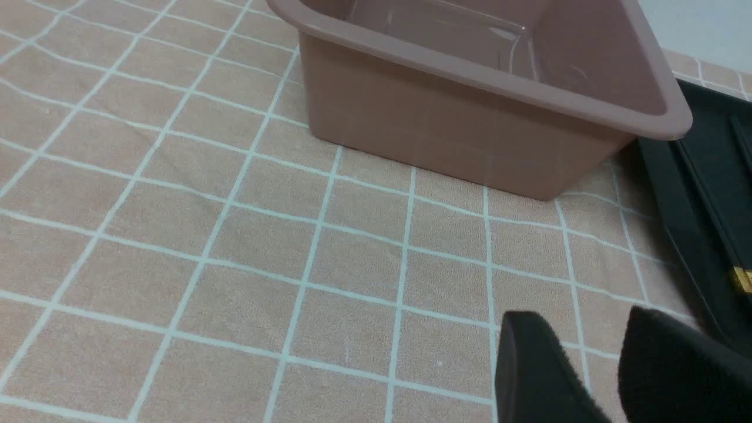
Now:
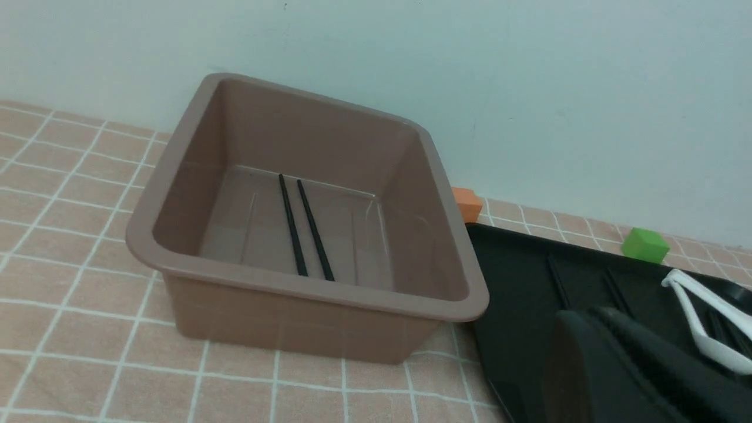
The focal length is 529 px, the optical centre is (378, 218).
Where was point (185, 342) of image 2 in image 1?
[318, 144]
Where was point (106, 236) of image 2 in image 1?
[235, 32]
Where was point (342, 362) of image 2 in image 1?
[484, 189]
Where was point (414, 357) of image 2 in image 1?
[567, 197]
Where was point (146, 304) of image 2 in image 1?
[277, 101]
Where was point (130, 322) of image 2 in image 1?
[261, 116]
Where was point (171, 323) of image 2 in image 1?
[303, 124]
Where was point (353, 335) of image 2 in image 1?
[507, 152]
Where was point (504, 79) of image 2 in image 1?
out of view
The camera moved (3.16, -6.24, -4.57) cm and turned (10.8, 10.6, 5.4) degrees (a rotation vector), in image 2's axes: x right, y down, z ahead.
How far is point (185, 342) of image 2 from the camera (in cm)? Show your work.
Match in image 1: (318, 144)
Lens distortion: small
Without the rotation = (318, 144) rotated by (-10.8, -10.6, -5.4) degrees = (214, 254)
Shift in y = 254 − 342 = -88 px
Pixels from centre = 254 − 218 = 36 px
Depth = (focal length × move down − pixels from centre × move ahead) ÷ shift = (529 × (-6.24) − 36 × (-4.57)) ÷ (-88) = (-3300.96 − (-164.52)) ÷ (-88) = -3136.44 ÷ (-88) = 35.6 cm
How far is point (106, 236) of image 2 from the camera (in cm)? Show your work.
Match in image 1: (235, 32)
Lens distortion: small
Without the rotation = (235, 32) rotated by (-10.8, -10.6, -5.4) degrees = (119, 148)
Shift in y = 148 − 236 = -88 px
Pixels from centre = 148 − 218 = -70 px
Depth = (focal length × move down − pixels from centre × move ahead) ÷ shift = (529 × (-6.24) − (-70) × (-4.57)) ÷ (-88) = (-3300.96 − 319.9) ÷ (-88) = -3620.86 ÷ (-88) = 41.1 cm
